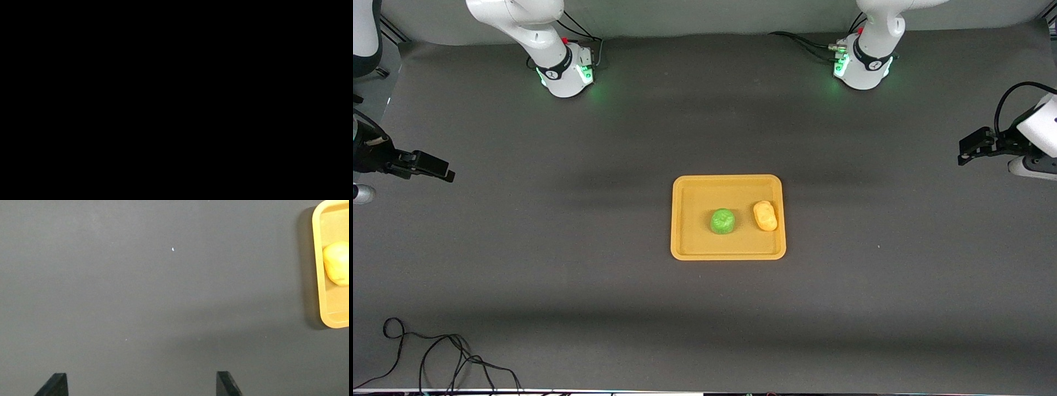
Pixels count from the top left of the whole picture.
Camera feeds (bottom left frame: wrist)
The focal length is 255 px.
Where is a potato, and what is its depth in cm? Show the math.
Pixel: (344, 263)
Endpoints: (339, 241), (347, 285)
Apparent size = sqrt((347 - 339)^2 + (285 - 241)^2) = 45 px
Actual size: about 8.9 cm
Depth = focal length * actual size / apparent size = 255 * 8.9 / 45 = 50.4 cm
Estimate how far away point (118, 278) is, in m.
0.54
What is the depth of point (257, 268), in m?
0.54
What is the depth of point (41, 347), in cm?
56.0
